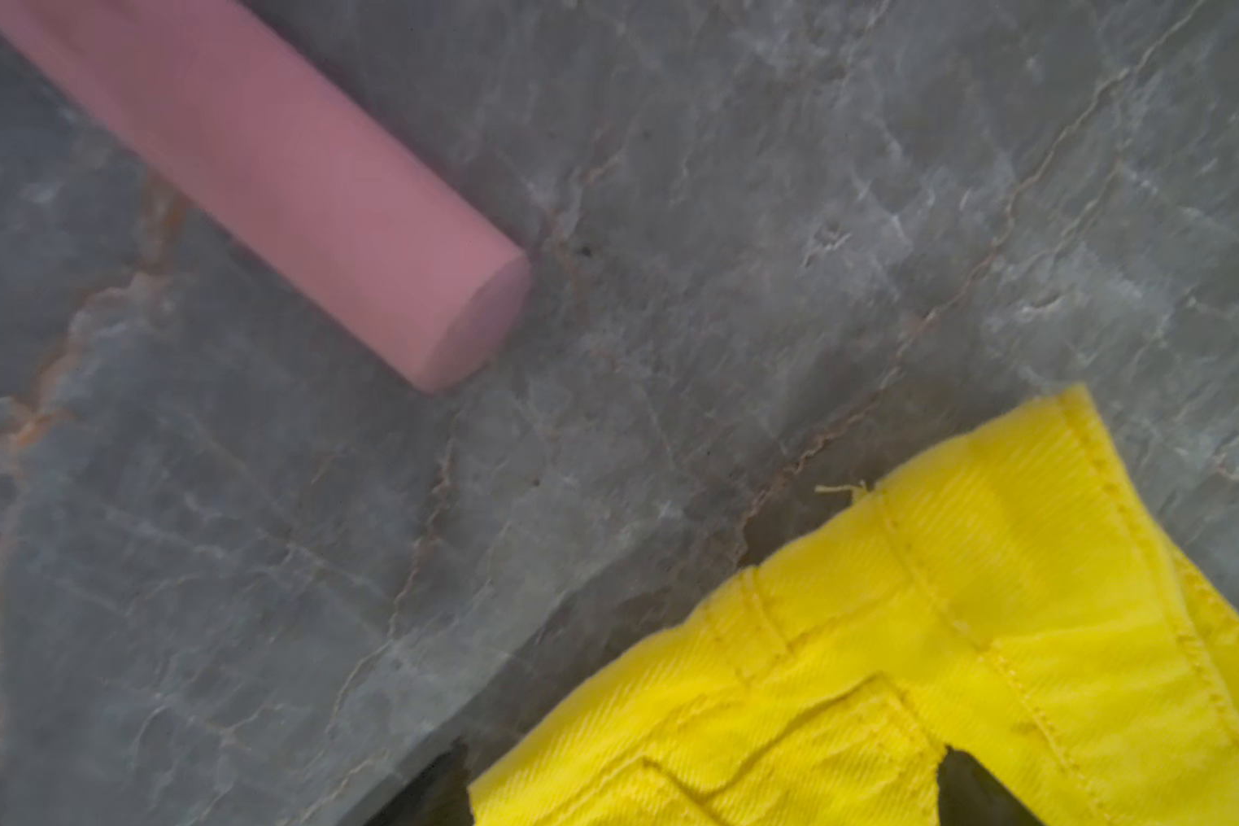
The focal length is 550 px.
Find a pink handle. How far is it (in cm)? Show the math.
Position in the image: (186, 76)
Edges: (204, 208), (318, 74)
Span in pixels = √((318 - 204)² + (208 - 74)²) = 176 px
Actual span ≈ 2.3 cm
Depth = focal length × actual span / span in pixels = 550 × 2.3 / 176 = 7.2 cm
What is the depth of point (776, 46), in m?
0.09
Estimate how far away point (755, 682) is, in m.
0.10
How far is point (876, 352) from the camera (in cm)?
10.2
